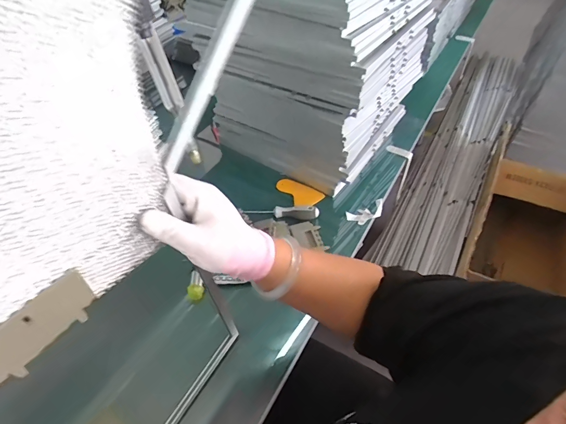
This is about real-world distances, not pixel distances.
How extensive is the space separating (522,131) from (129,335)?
143.8 cm

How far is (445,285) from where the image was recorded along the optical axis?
36.0 centimetres

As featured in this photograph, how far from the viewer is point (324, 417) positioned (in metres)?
0.656

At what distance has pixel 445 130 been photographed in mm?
1114

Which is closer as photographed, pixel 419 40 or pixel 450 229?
pixel 419 40

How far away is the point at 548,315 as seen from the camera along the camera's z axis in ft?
0.769

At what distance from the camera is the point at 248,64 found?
2.010ft

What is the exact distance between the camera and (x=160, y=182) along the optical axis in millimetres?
295

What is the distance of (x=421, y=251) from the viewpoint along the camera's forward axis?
89.7 cm

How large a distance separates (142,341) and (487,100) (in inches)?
53.81

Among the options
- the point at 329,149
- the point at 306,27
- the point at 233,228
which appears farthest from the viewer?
the point at 329,149

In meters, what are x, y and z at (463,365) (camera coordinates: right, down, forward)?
(0.134, 0.115, 0.262)

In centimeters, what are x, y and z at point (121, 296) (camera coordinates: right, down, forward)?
(-31.6, 16.5, 68.5)

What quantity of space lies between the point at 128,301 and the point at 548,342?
0.669 meters

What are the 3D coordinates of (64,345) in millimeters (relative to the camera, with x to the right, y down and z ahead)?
(-392, 240, 628)

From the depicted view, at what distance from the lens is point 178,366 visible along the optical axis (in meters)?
0.697

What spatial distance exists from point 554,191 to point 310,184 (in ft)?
2.320

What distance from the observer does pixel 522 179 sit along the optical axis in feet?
3.174

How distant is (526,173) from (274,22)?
2.730 feet

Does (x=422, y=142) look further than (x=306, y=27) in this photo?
Yes

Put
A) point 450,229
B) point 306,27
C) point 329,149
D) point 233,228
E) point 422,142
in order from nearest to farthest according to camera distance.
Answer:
point 233,228, point 306,27, point 329,149, point 450,229, point 422,142

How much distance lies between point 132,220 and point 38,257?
72 millimetres

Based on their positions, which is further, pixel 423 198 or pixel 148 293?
pixel 423 198
